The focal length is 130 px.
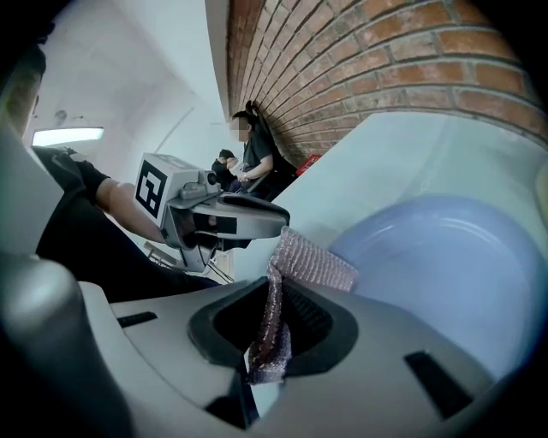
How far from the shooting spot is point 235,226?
13.0 centimetres

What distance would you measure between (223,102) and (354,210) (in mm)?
1776

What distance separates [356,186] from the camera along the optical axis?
191mm

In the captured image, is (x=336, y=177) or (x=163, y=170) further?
(x=336, y=177)

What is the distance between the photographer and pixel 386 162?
0.568 feet

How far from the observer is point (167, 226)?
4.61 inches

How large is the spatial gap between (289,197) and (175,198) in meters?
0.23

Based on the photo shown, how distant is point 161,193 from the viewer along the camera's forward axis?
10.7 centimetres

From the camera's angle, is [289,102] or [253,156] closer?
[289,102]

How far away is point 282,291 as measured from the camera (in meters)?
0.10

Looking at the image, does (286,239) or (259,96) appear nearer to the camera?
(286,239)

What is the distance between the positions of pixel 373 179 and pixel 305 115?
2.101 ft

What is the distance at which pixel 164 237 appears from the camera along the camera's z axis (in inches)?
4.85

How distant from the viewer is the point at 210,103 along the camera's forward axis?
1512mm

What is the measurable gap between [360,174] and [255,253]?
24.8 cm

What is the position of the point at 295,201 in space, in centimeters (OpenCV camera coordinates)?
(4.3, -3.1, 27.5)

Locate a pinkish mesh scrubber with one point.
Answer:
(300, 264)

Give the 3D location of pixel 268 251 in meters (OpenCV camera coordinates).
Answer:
(-0.014, 0.067, 0.235)
